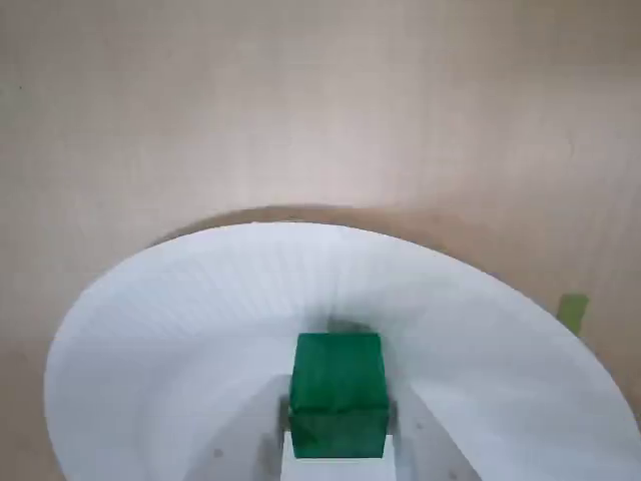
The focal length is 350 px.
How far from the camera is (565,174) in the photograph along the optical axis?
0.232 feet

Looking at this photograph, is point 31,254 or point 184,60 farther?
point 31,254

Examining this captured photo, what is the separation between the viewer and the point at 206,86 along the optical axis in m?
0.077

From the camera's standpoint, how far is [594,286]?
77 mm

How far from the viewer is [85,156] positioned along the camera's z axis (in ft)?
0.293

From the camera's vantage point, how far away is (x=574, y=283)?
7.8cm

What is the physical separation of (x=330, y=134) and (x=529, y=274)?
0.181 ft

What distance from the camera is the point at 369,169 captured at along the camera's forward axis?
77 millimetres

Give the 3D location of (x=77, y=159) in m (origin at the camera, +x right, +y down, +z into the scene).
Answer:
(-0.055, -0.027, 0.090)

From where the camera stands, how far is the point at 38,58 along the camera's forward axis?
8.2 cm

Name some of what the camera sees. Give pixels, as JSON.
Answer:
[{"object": "green cube", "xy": [339, 407]}, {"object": "white plate", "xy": [180, 330]}]

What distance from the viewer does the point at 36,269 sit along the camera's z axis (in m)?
0.107

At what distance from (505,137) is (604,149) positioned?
0.019m

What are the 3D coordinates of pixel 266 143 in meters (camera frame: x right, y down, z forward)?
(-0.006, -0.027, 0.079)

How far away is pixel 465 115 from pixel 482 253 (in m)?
0.030

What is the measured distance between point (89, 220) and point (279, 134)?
59 millimetres
